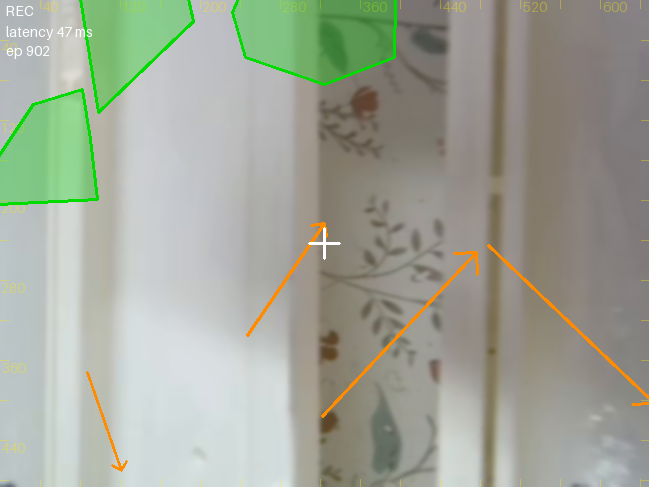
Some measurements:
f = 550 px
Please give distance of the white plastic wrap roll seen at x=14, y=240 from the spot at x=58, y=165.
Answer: 37 millimeters
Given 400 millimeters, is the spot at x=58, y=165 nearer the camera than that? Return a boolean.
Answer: true
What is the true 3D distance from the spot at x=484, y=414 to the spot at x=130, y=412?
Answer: 106 millimeters
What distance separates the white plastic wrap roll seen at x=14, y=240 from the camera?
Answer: 190 millimeters
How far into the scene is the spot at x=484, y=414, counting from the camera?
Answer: 136 millimeters
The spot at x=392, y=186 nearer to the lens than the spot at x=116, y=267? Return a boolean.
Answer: false
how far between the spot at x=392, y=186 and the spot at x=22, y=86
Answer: 142 millimeters
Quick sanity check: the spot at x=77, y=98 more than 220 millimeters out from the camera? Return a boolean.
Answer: false
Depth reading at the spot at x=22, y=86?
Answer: 187 millimeters
